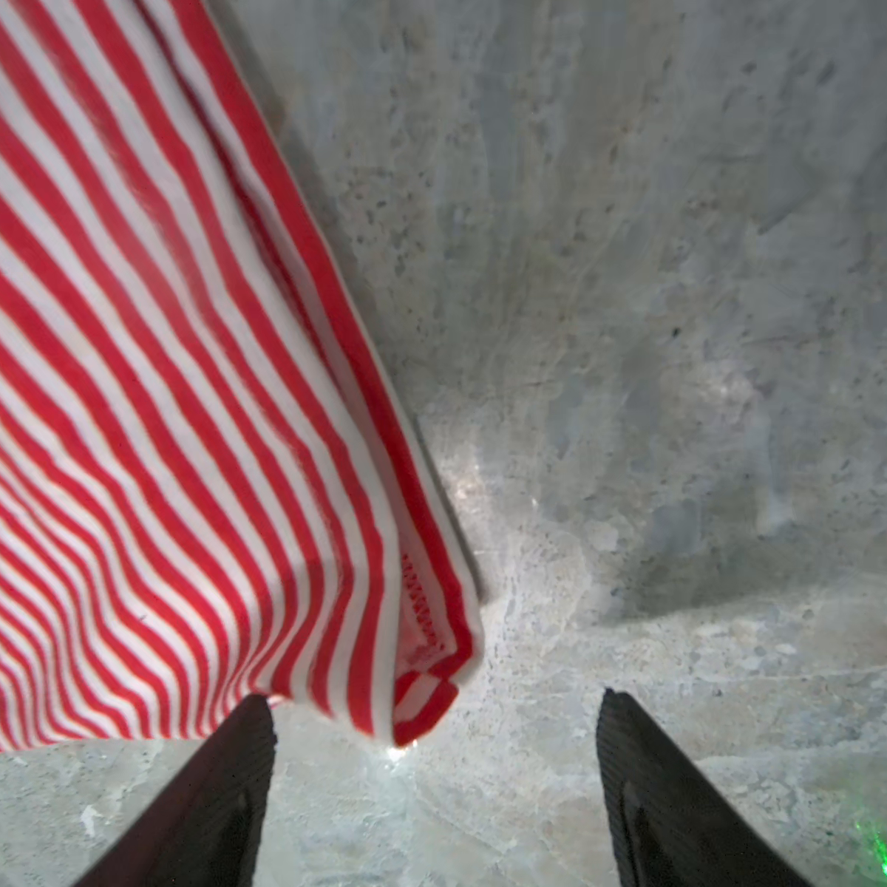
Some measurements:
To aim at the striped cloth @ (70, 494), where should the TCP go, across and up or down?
That's 0.084 m left and 0.024 m up.
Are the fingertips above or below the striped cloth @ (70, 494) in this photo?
In the photo, the fingertips are below the striped cloth @ (70, 494).
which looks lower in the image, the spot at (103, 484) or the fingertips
The fingertips are lower in the image.
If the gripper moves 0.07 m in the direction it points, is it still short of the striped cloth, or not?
No.
